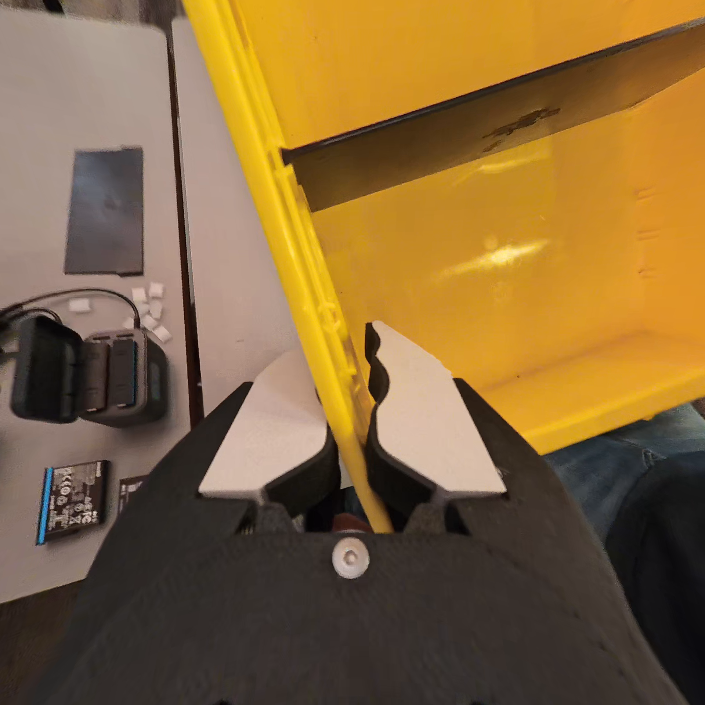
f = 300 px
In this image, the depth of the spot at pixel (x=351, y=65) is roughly 14.0 cm.
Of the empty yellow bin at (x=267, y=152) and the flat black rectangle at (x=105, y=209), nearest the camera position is the empty yellow bin.
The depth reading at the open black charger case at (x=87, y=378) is 23.6 cm.
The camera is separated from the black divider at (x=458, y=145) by 12.7 cm.
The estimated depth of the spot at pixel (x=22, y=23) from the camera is 42.1 cm.
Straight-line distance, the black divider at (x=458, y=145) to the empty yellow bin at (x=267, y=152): 9.6 cm.
